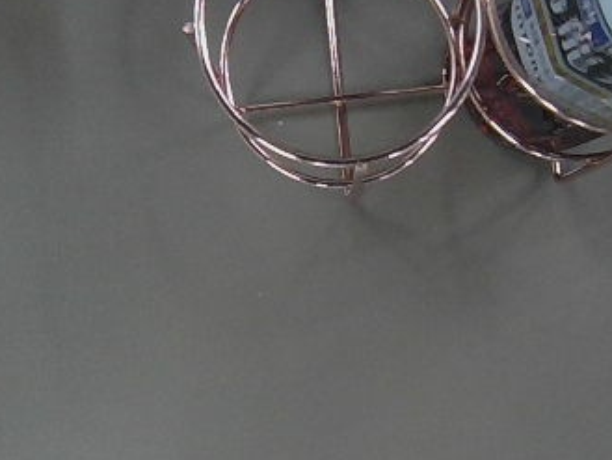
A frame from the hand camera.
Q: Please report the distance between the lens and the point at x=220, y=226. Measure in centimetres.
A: about 37.3 cm
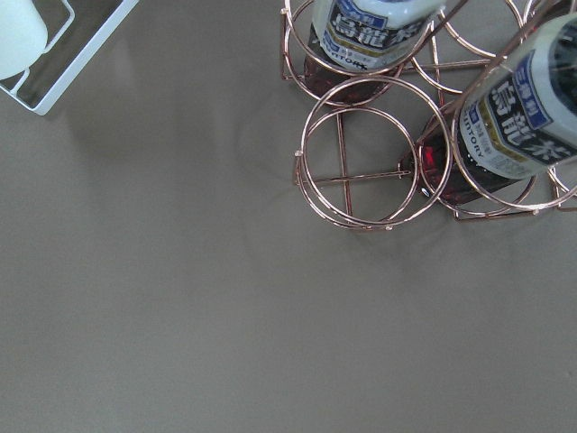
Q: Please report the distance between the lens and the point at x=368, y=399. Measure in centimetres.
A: about 34.4 cm
